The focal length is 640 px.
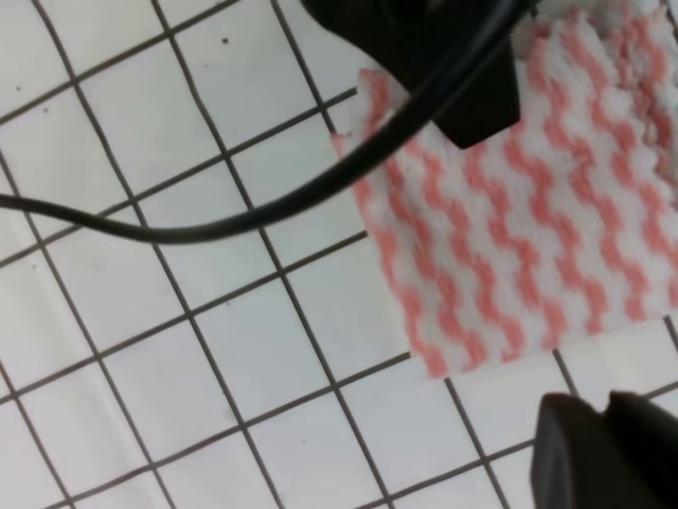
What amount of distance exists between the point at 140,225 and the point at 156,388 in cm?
6.5

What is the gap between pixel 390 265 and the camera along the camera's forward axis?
23.1 centimetres

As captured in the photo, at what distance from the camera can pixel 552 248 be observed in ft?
0.733

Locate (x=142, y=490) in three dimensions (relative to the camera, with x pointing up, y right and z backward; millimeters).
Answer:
(-88, -75, -262)

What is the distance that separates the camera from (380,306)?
247 millimetres

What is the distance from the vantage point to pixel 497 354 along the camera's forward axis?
23.9cm

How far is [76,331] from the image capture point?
0.842 feet

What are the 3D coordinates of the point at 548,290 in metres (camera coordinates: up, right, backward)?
(-0.006, 0.077, -0.227)

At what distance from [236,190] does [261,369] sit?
0.070 meters

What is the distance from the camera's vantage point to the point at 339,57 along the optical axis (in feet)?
0.777

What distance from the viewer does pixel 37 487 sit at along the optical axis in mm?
266

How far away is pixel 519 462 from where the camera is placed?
245 millimetres

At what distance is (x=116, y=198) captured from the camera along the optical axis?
24.9 centimetres

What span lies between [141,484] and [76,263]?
0.092 meters

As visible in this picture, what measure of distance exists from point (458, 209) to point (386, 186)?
0.026 m

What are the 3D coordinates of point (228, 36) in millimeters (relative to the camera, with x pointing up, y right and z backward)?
(87, -36, -238)

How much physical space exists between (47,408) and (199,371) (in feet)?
0.213

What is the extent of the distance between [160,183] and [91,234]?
35mm
